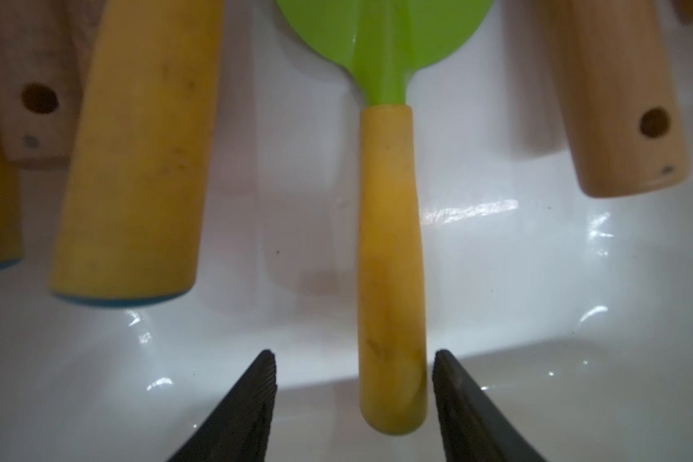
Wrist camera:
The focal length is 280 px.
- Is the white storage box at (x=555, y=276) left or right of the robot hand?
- right
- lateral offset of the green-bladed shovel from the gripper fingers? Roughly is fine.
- right 1 centimeter
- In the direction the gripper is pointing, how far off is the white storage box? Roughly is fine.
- approx. 3 centimeters
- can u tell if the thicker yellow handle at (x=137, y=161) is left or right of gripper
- left
